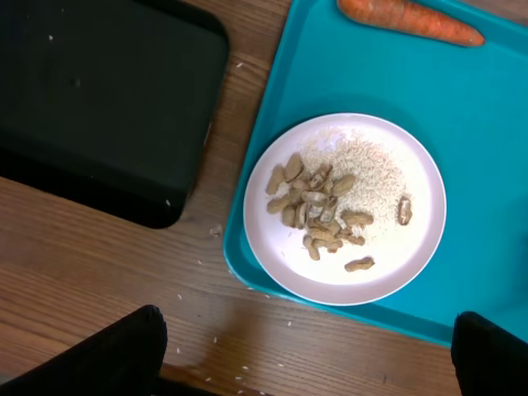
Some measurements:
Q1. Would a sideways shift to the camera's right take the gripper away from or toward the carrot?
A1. toward

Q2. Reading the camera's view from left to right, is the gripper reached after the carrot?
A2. no

